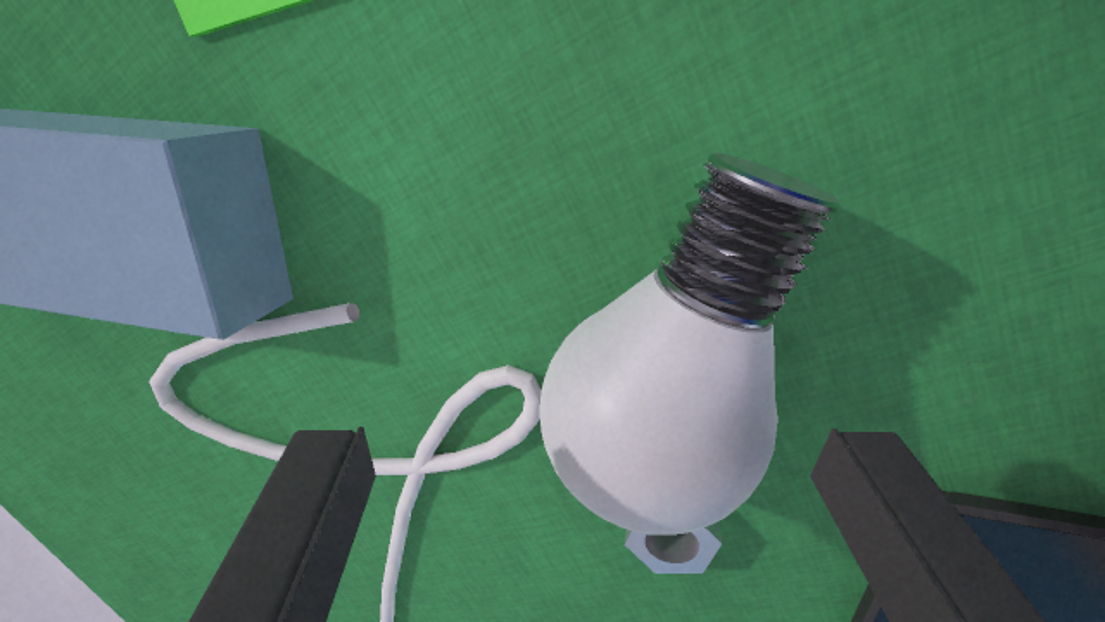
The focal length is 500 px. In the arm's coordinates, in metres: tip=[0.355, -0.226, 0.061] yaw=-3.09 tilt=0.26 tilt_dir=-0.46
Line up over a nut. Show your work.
Nut: pixel (675, 550)
Where the gripper would land: (606, 408)
Offset right in the picture: about 0.024 m
Offset up in the picture: about -0.080 m
Picture right, in the arm's axes = (cos(yaw), sin(yaw)) = (cos(-3.09), sin(-3.09)) = (-0.999, -0.052)
Picture up, in the arm's axes = (-sin(yaw), cos(yaw)) = (0.052, -0.999)
Move = offset right * picture right + offset up * picture up = 0.024 * (-0.999, -0.052) + (-0.080) * (0.052, -0.999) = (-0.028, 0.079) m
New position = tip + move = (0.355, -0.226) + (-0.028, 0.079) = (0.327, -0.147) m
Distance to move = sqrt((-0.028)^2 + 0.079^2) = 0.084 m
Lined up to begin with (within 0.02 m)? 0.084 >= 0.02, so no
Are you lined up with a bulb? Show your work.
Bulb: pixel (686, 360)
Where the gripper would land: (606, 408)
Offset right in the picture: about 0.014 m
Offset up in the picture: about 0.010 m
Picture right, in the arm's axes = (cos(yaw), sin(yaw)) = (cos(-3.09), sin(-3.09)) = (-0.999, -0.052)
Picture up, in the arm's axes = (-sin(yaw), cos(yaw)) = (0.052, -0.999)
Move = offset right * picture right + offset up * picture up = 0.014 * (-0.999, -0.052) + 0.010 * (0.052, -0.999) = (-0.013, -0.011) m
New position = tip + move = (0.355, -0.226) + (-0.013, -0.011) = (0.342, -0.237) m
Distance to move = sqrt((-0.013)^2 + (-0.011)^2) = 0.017 m
Lined up (within 0.02 m)? 0.017 < 0.02, so yes
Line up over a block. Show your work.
Block: pixel (138, 222)
Where the gripper would land: (606, 408)
Offset right in the picture: about -0.120 m
Offset up in the picture: about 0.022 m
Picture right, in the arm's axes = (cos(yaw), sin(yaw)) = (cos(-3.09), sin(-3.09)) = (-0.999, -0.052)
Picture up, in the arm's axes = (-sin(yaw), cos(yaw)) = (0.052, -0.999)
Move = offset right * picture right + offset up * picture up = -0.120 * (-0.999, -0.052) + 0.022 * (0.052, -0.999) = (0.121, -0.016) m
New position = tip + move = (0.355, -0.226) + (0.121, -0.016) = (0.476, -0.242) m
Distance to move = sqrt(0.121^2 + (-0.016)^2) = 0.122 m
Lined up to begin with (within 0.02 m)? 0.122 >= 0.02, so no
